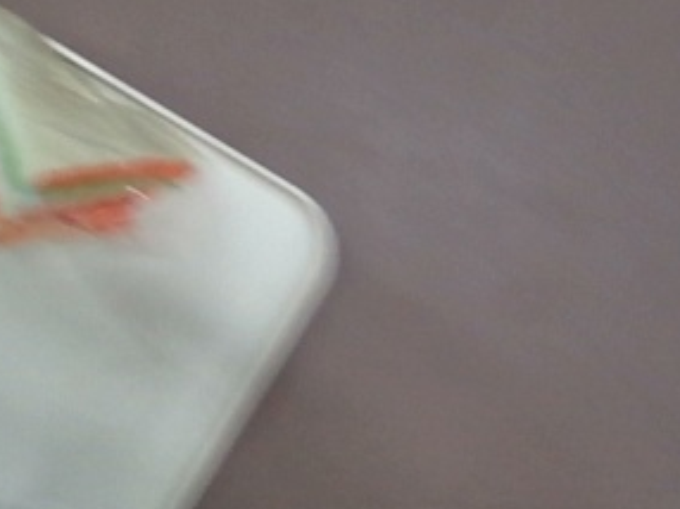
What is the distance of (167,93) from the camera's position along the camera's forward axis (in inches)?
17.56

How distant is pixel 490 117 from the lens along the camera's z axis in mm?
463

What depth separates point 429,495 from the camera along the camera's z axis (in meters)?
0.480

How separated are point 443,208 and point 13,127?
217mm

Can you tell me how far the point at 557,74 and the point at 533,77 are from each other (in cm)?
1.2

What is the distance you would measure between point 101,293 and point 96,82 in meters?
0.105

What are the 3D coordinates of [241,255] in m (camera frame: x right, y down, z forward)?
(-0.050, 0.000, 0.456)

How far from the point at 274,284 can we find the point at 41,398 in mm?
131

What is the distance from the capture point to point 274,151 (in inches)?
17.88

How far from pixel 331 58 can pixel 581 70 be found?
0.412ft

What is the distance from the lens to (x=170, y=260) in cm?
45.3

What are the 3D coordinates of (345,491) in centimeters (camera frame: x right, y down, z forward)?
(0.2, 12.1, 47.6)

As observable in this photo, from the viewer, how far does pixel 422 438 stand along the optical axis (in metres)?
0.477

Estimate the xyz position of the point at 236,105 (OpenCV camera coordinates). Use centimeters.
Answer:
(-5.2, -7.4, 45.0)

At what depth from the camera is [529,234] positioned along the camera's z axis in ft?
1.546

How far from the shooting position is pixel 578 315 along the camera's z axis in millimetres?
478

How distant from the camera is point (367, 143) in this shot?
458 mm

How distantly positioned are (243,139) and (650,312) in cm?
22.6
